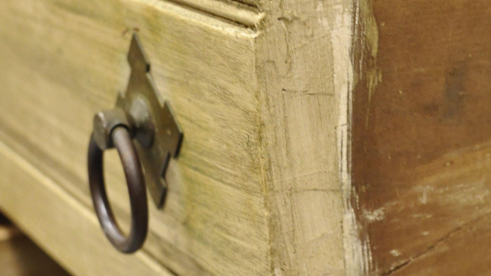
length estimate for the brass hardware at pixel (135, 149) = 60 millimetres
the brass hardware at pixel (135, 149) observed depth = 452 millimetres
